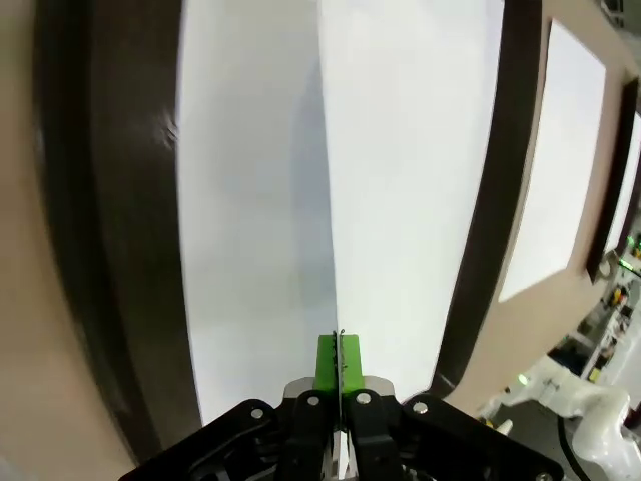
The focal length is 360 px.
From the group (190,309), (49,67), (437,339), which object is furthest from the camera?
(437,339)

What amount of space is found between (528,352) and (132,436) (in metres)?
0.573

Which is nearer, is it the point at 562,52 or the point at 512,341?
the point at 562,52

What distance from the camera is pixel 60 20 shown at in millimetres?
92

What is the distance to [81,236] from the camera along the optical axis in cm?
13.2

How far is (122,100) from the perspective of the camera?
0.400ft

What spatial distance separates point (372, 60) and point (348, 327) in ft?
0.546

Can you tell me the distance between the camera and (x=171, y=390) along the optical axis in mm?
184

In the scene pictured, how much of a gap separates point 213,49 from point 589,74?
438 mm

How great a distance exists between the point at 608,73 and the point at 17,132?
2.051 feet

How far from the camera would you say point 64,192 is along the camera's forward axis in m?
0.121

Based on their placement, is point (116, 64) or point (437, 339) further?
point (437, 339)

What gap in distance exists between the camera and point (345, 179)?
19.2cm

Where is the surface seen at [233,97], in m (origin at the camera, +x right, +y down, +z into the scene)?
(-0.036, -0.062, 0.145)

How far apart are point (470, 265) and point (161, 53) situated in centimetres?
26.5

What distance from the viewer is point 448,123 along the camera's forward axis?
21.6 cm

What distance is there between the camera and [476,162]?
0.803 feet

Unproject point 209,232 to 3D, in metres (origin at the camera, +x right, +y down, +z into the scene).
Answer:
(-0.050, -0.004, 0.164)

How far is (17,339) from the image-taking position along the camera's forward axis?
5.07 inches

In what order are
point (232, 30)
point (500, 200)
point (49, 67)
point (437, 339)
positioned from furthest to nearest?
point (437, 339) → point (500, 200) → point (232, 30) → point (49, 67)

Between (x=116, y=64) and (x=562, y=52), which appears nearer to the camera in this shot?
(x=116, y=64)

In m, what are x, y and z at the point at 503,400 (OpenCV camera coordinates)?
(0.531, 0.452, 0.873)

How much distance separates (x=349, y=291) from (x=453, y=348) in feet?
0.507
